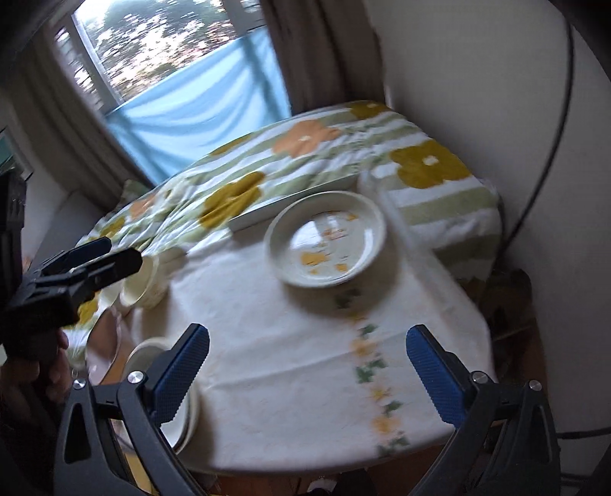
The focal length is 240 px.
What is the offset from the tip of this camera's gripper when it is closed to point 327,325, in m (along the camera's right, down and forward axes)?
(0.025, 0.041, 0.140)

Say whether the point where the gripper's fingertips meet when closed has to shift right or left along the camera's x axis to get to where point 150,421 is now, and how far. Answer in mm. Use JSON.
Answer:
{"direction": "left", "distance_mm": 45}

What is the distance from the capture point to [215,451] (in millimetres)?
205

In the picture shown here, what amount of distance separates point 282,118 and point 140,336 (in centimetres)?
140.9

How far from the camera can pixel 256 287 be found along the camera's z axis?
1.092 ft

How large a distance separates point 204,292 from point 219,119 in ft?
4.241

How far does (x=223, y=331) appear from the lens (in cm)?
30.8

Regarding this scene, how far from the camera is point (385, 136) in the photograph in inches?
29.76

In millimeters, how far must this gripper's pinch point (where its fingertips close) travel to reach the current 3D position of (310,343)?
147

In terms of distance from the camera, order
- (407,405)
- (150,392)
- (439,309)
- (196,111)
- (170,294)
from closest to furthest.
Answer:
1. (150,392)
2. (407,405)
3. (439,309)
4. (170,294)
5. (196,111)

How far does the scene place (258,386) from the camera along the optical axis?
0.814 ft

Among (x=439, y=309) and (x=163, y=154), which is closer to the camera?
(x=439, y=309)

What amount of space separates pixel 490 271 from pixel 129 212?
162.6 centimetres

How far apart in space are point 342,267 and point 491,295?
1.958 ft

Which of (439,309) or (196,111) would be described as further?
(196,111)

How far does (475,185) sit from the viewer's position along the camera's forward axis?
1.649ft

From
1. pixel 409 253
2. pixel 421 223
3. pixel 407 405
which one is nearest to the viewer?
pixel 407 405

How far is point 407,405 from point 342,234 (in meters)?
0.242

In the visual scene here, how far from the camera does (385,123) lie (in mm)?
805

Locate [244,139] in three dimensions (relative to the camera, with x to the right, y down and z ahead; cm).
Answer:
(-29.9, -59.4, 103.1)

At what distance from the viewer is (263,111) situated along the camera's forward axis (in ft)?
4.037

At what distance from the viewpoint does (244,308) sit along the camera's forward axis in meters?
0.319

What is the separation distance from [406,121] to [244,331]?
3.147 feet

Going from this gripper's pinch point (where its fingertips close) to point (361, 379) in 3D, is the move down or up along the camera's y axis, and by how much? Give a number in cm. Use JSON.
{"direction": "down", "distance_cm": 9.1}

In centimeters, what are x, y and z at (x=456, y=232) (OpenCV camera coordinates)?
(36.9, -6.6, 48.2)

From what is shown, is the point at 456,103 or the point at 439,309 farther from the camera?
the point at 456,103

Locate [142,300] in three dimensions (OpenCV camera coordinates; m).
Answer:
(-0.280, 0.071, 0.330)
